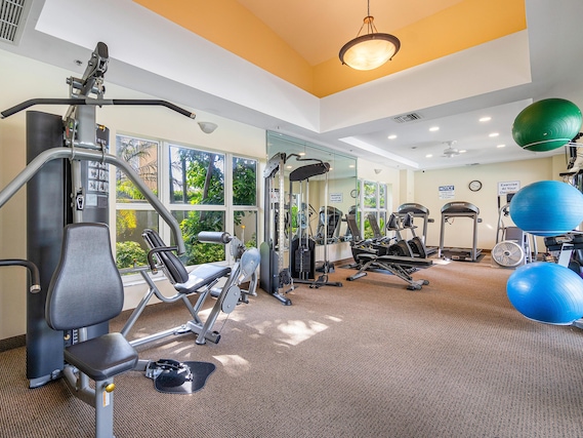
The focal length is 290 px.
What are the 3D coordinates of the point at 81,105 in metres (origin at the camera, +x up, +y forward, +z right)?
(0.62, 1.59, -1.15)

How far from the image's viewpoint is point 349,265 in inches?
263

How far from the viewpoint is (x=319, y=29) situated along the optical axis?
439 cm

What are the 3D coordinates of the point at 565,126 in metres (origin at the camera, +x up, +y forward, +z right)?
(0.74, 2.39, 2.21)

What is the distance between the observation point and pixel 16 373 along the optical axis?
2.15 metres

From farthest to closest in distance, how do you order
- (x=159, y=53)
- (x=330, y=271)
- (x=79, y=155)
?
(x=330, y=271) → (x=159, y=53) → (x=79, y=155)

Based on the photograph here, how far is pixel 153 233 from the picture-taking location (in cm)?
249

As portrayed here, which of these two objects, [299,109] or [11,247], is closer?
[11,247]

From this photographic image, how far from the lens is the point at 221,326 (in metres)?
3.06

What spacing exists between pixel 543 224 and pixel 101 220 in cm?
337

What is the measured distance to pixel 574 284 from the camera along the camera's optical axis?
2210 millimetres

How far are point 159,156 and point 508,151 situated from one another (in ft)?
27.2

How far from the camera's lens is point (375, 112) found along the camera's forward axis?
14.3 ft

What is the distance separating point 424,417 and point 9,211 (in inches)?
139

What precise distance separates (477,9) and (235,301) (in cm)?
450

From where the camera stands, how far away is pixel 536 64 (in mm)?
2908

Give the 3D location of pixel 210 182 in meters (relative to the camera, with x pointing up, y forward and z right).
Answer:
(0.54, 4.31, -1.20)

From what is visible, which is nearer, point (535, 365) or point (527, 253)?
point (535, 365)

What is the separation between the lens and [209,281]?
2659 millimetres

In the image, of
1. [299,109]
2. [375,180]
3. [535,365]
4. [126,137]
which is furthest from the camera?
[375,180]

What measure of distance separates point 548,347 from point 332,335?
1.90 metres

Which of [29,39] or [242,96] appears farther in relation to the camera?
[242,96]

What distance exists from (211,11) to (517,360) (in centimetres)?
485
